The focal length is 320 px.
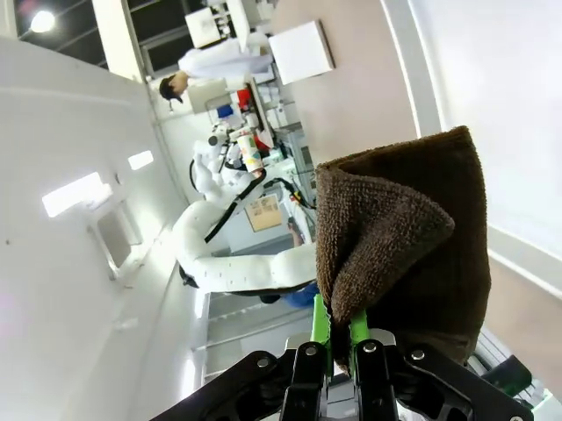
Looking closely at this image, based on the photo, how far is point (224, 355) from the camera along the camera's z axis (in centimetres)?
391.3

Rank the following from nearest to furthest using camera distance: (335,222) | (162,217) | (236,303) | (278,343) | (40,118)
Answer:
(335,222) < (40,118) < (278,343) < (162,217) < (236,303)

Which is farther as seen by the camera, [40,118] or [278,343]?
[278,343]

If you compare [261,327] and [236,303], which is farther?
[236,303]

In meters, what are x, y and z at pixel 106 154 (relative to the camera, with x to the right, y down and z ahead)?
(-1.848, -0.714, 3.120)

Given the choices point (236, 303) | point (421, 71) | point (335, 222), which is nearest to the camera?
point (335, 222)

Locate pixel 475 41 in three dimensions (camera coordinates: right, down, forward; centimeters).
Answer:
(17.2, -15.4, 20.7)

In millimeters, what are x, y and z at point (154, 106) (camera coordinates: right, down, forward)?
(-2010, -1873, 4802)

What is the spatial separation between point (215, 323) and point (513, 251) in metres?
4.652

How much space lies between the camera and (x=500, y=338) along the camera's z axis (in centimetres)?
29.9

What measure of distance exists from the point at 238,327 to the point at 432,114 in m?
4.413

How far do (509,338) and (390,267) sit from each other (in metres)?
0.304

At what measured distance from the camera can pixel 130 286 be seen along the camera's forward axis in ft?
9.256

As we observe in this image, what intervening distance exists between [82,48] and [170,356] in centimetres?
481.3

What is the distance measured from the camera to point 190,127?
495.1cm

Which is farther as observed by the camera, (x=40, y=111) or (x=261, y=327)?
(x=261, y=327)

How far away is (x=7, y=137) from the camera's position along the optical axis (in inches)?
61.68

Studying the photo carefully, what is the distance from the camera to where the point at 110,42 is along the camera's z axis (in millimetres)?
4106

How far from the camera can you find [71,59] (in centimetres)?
264.6

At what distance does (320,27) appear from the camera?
0.536 meters

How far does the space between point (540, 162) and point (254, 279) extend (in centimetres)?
82.2

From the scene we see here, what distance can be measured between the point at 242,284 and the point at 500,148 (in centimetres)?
81.0

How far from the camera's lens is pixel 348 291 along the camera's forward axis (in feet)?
0.399
